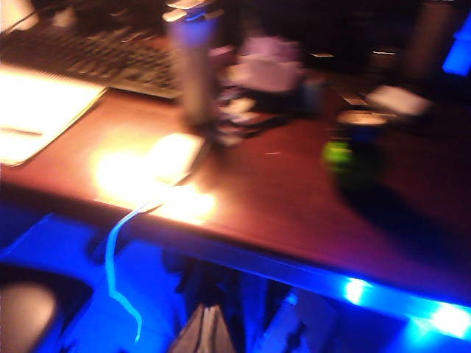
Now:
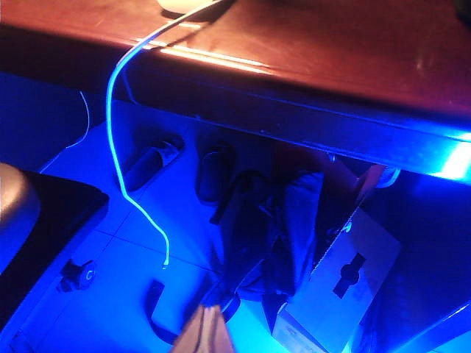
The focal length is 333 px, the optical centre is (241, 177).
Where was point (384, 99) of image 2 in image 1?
[285, 253]
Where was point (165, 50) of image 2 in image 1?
[153, 212]
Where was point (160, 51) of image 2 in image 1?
[150, 213]
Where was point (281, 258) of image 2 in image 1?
[236, 331]
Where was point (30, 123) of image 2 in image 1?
hidden
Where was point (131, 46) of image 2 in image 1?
[130, 210]
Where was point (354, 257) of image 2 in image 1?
[298, 326]
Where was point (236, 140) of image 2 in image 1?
hidden
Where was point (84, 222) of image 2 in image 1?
[74, 314]
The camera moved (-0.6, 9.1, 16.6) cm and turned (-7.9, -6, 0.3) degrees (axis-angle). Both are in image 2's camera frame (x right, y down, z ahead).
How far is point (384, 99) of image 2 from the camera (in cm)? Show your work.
Match in image 1: (285, 253)
Lens distortion: small
Without the rotation = (285, 253) rotated by (7.9, 6, -0.3) degrees = (320, 207)
Disparity in y = 207 - 99 = 108 px
Pixels from centre = 207 - 177 = 30 px
Depth = (focal length · move down - pixels from centre · move ahead) / disparity = (333 · 9.1 - 30 · 16.6) / 108 = (3030.3 - 498) / 108 = 2532.3 / 108 = 23.4 cm
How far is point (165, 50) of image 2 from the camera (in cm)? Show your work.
Match in image 1: (153, 212)
Lens distortion: small
Without the rotation = (153, 212) rotated by (7.9, 6, -0.3) degrees = (190, 166)
Disparity in y = 166 - 50 = 116 px
Pixels from centre = 166 - 177 = -11 px
Depth = (focal length · move down - pixels from centre · move ahead) / disparity = (333 · 9.1 - (-11) · 16.6) / 116 = (3030.3 - (-182.6)) / 116 = 3212.9 / 116 = 27.7 cm
